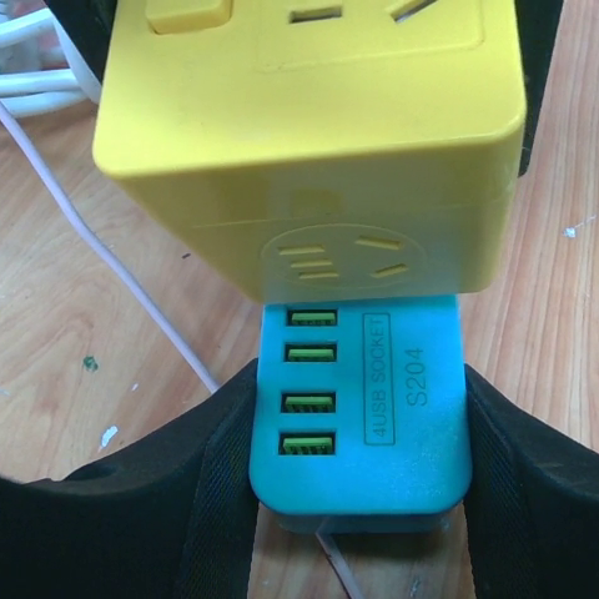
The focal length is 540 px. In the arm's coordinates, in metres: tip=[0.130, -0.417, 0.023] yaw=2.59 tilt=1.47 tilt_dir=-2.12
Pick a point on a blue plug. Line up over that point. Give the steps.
Blue plug: pixel (358, 443)
Where the gripper would land: (367, 371)
Offset right in the image ≈ -0.002 m
Offset up in the image ≈ -0.028 m
Image right, in the arm's axes = (cos(yaw), sin(yaw)) = (cos(2.59), sin(2.59)) = (-0.852, 0.524)
Image up, in the arm's axes = (-sin(yaw), cos(yaw)) = (-0.524, -0.852)
Move = offset right × image right + offset up × image up = -0.002 × (-0.852, 0.524) + (-0.028) × (-0.524, -0.852) = (0.016, 0.023) m
Goal = tip + move = (0.130, -0.417) + (0.016, 0.023) = (0.146, -0.394) m
Length of the move = √(0.016² + 0.023²) = 0.028 m
Lined up before moving (within 0.02 m)? 0.028 ≥ 0.02, so no
